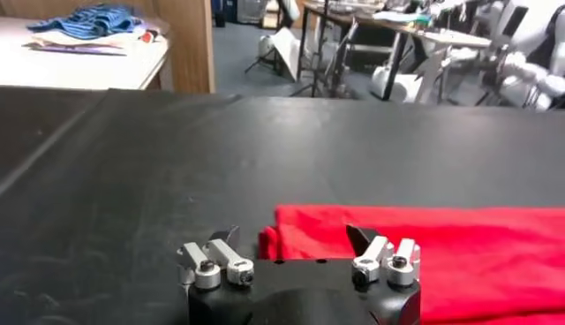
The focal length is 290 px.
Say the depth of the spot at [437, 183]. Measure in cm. 38.2
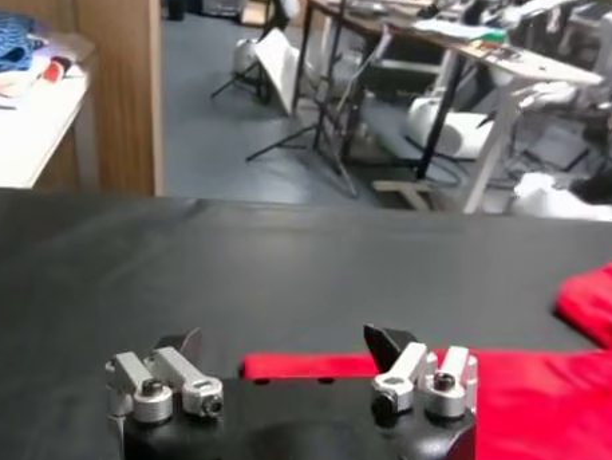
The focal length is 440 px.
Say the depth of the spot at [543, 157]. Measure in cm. 319.3
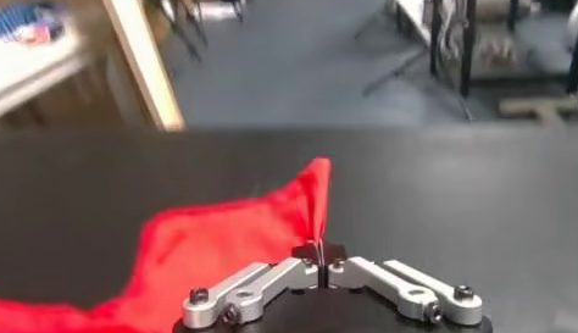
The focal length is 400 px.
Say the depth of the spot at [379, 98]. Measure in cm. 217.3
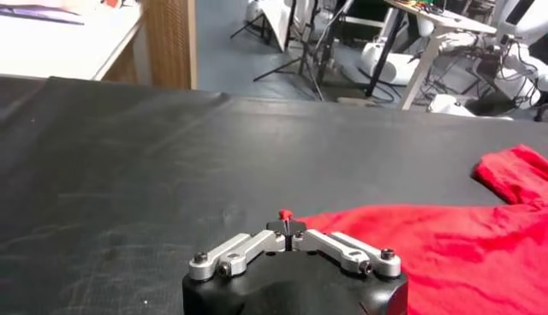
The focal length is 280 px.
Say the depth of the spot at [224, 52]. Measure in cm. 267.4
